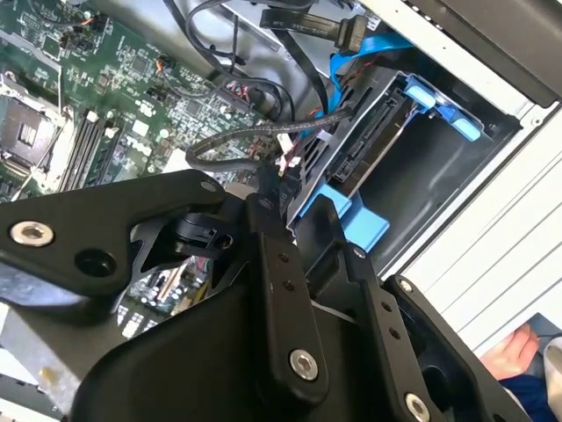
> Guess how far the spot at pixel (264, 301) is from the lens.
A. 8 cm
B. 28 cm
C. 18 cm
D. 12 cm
A. 8 cm
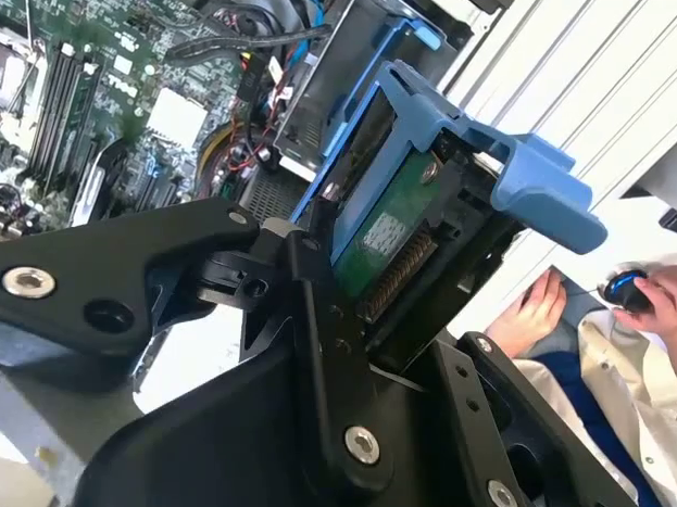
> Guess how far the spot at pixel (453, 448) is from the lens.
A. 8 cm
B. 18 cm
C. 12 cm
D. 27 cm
A. 8 cm
